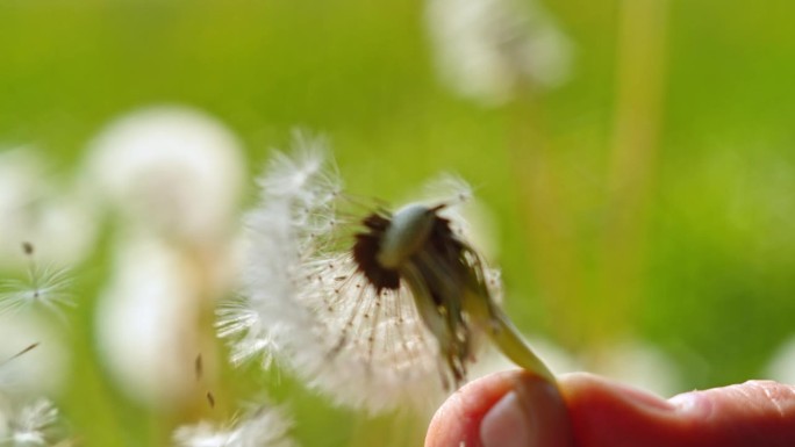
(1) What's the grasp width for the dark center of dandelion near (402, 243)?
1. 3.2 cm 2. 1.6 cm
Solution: 2. 1.6 cm
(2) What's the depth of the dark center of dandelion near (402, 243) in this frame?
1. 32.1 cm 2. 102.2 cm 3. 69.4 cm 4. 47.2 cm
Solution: 1. 32.1 cm
